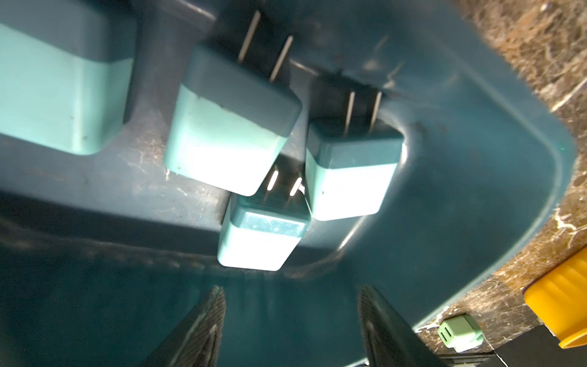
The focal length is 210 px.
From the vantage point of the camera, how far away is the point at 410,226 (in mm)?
127

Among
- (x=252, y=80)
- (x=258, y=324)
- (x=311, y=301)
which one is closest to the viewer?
(x=252, y=80)

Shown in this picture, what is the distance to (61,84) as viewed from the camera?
0.189 ft

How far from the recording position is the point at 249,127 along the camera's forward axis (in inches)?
2.93

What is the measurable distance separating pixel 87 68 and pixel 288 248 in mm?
104

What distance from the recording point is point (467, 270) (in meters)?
0.099

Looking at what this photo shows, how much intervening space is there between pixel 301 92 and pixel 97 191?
0.113 m

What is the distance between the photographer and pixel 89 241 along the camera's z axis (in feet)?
0.386

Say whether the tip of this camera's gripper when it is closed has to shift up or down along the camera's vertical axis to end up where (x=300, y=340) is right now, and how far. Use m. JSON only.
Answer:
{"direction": "down", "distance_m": 0.050}

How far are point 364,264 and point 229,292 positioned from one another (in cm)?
9.6

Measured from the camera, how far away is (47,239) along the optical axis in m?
0.111

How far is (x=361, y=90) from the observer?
3.76 inches

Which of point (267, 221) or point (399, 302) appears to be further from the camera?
point (399, 302)

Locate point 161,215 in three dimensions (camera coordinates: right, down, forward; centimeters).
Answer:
(-7.4, 1.9, 12.0)

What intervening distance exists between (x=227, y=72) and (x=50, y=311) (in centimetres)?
13.6

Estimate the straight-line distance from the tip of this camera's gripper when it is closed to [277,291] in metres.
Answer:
0.066

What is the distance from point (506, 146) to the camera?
7.1 centimetres

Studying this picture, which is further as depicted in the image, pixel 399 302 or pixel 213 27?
pixel 399 302

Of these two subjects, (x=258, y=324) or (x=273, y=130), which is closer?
(x=273, y=130)

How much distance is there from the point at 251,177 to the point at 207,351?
0.066m

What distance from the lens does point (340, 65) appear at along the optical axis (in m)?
0.086

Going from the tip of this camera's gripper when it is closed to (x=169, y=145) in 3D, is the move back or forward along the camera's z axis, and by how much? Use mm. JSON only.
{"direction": "back", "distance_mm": 20}

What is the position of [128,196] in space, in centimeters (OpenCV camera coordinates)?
(-8.6, 0.9, 11.0)

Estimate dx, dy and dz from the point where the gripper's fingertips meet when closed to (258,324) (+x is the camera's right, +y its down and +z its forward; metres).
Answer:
(-0.021, 0.038, 0.040)

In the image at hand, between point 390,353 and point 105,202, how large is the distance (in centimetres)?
14.4

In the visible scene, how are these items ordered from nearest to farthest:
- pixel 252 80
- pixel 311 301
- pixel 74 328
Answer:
1. pixel 252 80
2. pixel 74 328
3. pixel 311 301

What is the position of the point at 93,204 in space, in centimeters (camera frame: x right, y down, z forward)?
(-10.3, 1.2, 10.8)
